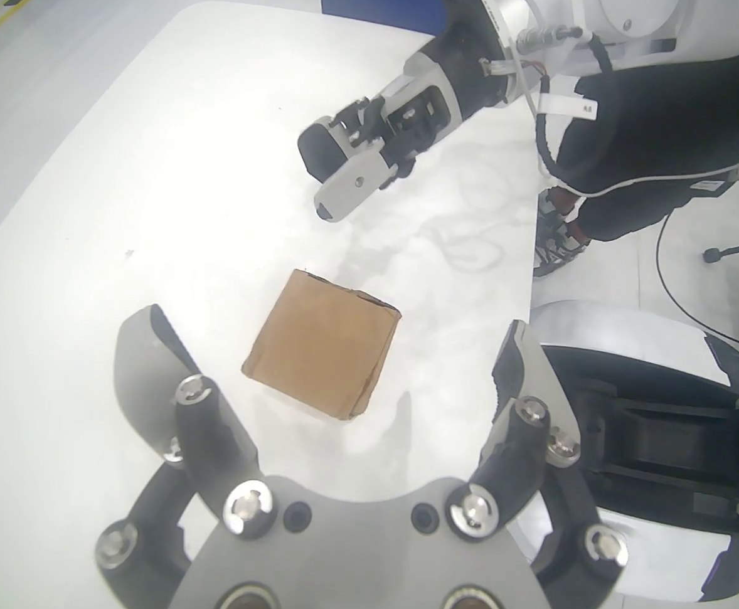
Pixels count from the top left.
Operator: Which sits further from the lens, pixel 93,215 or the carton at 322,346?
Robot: pixel 93,215
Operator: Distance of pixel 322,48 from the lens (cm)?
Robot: approx. 43.4 cm
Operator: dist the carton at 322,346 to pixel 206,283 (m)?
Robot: approx. 0.175 m
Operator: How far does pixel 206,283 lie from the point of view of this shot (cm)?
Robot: approx. 29.8 cm
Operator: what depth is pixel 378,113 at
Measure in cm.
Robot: approx. 18.0 cm
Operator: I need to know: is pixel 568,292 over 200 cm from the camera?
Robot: no
